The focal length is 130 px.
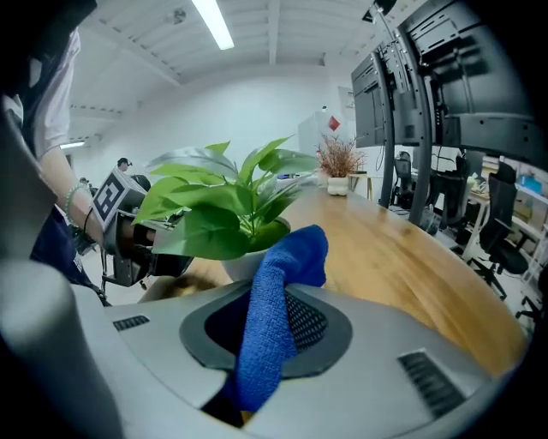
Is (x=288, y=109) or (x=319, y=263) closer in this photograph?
(x=319, y=263)

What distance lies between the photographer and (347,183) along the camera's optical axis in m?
0.514

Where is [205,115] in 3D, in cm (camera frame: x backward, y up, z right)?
(-169.4, 173.7, -110.0)

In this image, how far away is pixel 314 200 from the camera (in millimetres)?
517

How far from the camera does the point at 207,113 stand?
1.685m

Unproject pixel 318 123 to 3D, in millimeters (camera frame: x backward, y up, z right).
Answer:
(-1312, 1149, 575)

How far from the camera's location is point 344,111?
5.027ft

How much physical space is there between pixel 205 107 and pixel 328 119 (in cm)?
195.1

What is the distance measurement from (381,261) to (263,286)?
20.7cm

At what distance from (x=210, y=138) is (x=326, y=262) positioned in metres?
2.445

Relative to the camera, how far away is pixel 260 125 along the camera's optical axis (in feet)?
5.870

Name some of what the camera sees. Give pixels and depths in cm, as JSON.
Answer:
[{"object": "blue cloth", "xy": [271, 313], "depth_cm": 7.1}, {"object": "pot", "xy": [246, 262], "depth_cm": 12.2}]

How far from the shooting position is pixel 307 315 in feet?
0.213

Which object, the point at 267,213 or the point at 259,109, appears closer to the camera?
the point at 267,213

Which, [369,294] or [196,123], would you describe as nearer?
[369,294]

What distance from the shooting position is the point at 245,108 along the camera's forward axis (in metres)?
1.686

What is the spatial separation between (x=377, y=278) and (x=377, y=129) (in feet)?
3.048

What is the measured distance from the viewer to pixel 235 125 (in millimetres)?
1792
